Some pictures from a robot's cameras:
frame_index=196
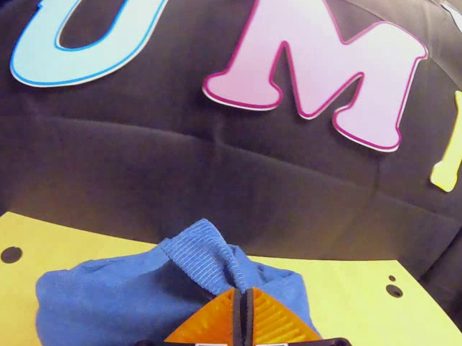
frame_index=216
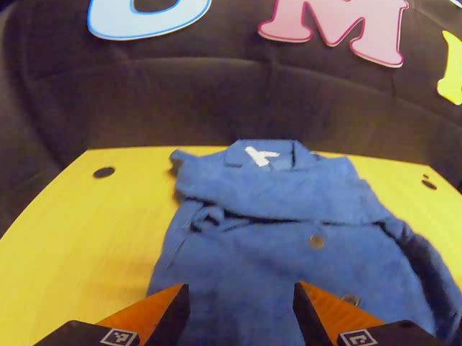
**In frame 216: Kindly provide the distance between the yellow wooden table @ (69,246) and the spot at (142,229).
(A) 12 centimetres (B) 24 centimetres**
A

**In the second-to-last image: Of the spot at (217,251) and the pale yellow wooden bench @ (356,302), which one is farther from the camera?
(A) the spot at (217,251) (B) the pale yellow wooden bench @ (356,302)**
B

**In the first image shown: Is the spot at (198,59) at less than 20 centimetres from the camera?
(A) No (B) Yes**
A

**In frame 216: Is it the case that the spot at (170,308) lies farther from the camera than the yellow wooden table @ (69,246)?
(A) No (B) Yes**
A

